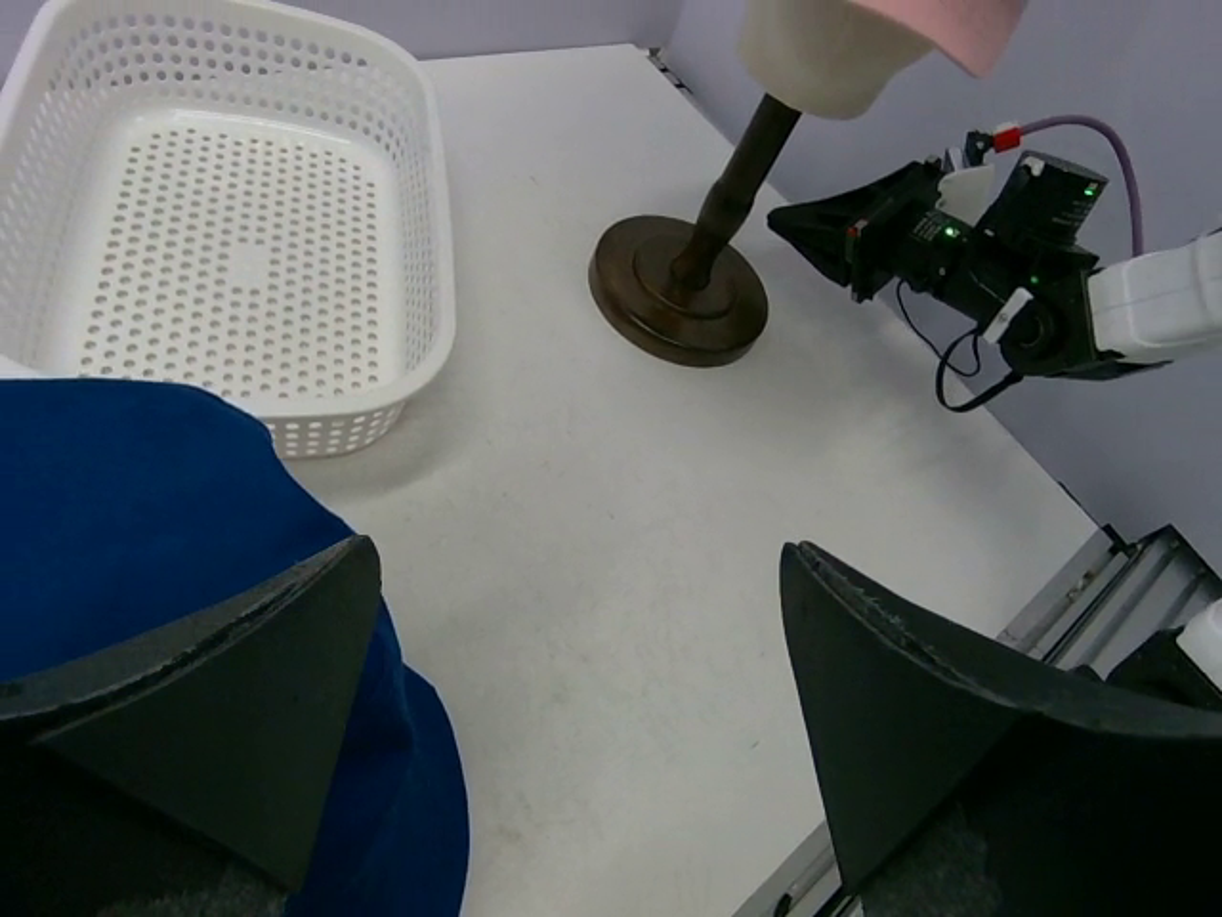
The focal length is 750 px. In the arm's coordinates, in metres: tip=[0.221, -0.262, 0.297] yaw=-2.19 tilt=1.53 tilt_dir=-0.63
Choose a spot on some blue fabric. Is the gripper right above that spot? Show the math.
Blue fabric: at (149, 501)
Where the gripper would land: (444, 769)
Error right in the image ≈ -0.093 m
Error up in the image ≈ 0.022 m
Image right, in the arm's axes = (cos(yaw), sin(yaw)) = (cos(-2.19), sin(-2.19)) = (-0.580, -0.814)
Image up, in the arm's axes = (-sin(yaw), cos(yaw)) = (0.814, -0.580)
Move = error right * image right + error up * image up = -0.093 * (-0.580, -0.814) + 0.022 * (0.814, -0.580) = (0.072, 0.063) m
New position = tip + move = (0.221, -0.262) + (0.072, 0.063) = (0.293, -0.199) m
Length of the move = sqrt(0.072^2 + 0.063^2) = 0.096 m
Lined up (within 0.02 m)? 0.096 >= 0.02, so no
